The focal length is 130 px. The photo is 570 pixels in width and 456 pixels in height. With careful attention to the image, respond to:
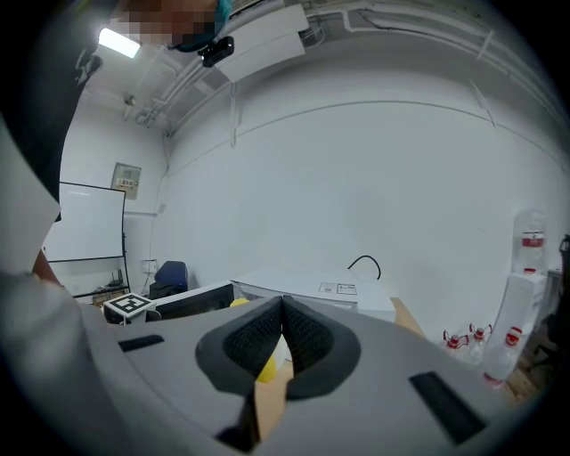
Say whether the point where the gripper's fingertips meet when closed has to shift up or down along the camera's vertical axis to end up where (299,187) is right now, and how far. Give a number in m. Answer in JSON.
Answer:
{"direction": "up", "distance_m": 0.317}

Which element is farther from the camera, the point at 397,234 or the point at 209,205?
the point at 209,205

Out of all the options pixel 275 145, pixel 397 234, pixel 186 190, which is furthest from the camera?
pixel 186 190

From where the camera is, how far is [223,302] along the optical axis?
1.059 ft

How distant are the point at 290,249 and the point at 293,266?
4.40 inches

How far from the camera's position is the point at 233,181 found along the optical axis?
1073mm

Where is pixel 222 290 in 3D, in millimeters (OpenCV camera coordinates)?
(-168, 168, 323)

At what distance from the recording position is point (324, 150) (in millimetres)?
782

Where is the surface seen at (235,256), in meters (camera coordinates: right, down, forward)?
(-0.401, 0.227, 1.044)

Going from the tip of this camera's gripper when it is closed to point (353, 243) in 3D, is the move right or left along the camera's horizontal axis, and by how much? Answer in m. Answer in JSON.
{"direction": "right", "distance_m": 0.393}

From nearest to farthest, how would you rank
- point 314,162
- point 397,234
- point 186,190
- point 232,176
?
point 397,234, point 314,162, point 232,176, point 186,190

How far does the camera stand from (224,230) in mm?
1097

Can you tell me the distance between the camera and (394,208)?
0.623 metres

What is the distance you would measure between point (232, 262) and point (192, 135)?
185.1cm

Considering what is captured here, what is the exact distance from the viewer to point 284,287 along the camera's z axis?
0.329 metres

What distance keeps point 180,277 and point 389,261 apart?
1701 millimetres

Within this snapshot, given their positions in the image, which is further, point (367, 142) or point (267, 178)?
point (267, 178)

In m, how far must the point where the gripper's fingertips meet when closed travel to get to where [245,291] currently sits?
0.298

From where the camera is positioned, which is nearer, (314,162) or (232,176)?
(314,162)

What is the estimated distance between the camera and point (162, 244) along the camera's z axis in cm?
168.7

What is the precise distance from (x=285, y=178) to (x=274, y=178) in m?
0.083

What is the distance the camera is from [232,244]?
3.480 ft

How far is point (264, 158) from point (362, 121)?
0.746 meters

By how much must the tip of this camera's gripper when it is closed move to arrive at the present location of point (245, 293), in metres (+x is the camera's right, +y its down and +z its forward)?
(-0.108, 0.137, 0.254)

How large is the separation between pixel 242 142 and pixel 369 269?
1.380 meters

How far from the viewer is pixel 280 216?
2.930 feet

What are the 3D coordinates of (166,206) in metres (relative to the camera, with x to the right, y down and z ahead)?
(-1.787, -0.335, 1.640)
